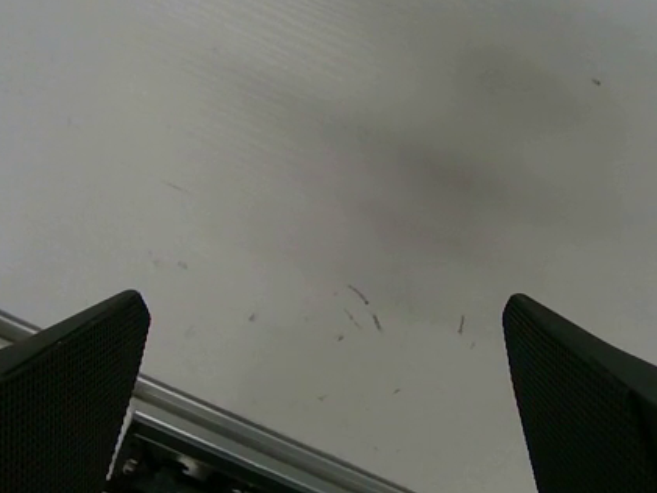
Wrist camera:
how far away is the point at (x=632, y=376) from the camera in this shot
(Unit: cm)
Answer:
9.2 centimeters
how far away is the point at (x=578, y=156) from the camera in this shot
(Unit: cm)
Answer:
26.7 centimeters
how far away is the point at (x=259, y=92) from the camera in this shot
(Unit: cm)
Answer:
28.2 centimeters
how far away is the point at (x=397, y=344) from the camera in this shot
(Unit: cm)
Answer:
35.4 centimeters
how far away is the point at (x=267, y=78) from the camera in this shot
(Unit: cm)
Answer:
27.7 centimeters
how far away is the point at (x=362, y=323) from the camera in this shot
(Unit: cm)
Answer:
35.1 centimeters
